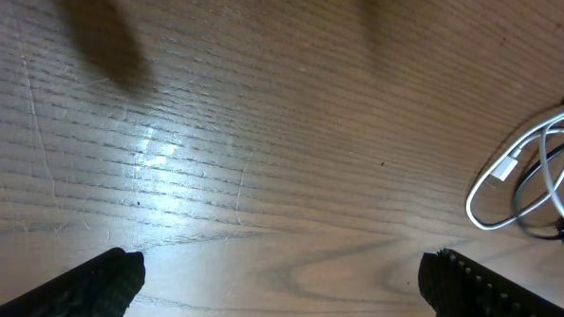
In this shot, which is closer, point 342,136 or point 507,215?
point 342,136

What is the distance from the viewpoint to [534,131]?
0.712 ft

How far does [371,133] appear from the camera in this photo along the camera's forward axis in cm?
17.2

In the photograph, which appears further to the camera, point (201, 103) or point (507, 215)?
point (507, 215)

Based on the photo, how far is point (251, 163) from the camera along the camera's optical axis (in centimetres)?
15.8

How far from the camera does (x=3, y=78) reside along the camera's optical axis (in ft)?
0.351

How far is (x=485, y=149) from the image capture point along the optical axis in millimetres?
213

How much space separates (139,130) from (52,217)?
5.9cm

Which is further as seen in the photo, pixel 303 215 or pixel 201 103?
pixel 303 215

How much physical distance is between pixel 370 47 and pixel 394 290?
0.225 metres

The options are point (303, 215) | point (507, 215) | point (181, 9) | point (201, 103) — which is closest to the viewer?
point (181, 9)

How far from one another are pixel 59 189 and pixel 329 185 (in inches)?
5.28

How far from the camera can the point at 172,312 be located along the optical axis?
198mm

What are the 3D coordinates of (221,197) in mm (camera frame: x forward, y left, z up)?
(163, 32, -21)

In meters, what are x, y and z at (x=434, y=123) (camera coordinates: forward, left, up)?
(0.184, -0.091, 0.021)

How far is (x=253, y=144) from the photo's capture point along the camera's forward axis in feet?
0.500

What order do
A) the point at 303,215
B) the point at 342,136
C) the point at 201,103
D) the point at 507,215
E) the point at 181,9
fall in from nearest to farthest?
the point at 181,9 < the point at 201,103 < the point at 342,136 < the point at 303,215 < the point at 507,215

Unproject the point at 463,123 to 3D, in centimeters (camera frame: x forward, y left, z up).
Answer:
(19.2, -11.4, 2.2)

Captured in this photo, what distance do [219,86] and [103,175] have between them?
0.214 feet

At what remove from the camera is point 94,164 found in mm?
133

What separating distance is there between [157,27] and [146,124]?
40 millimetres

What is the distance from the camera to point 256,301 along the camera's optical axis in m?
0.220

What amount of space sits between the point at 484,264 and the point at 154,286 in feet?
1.016
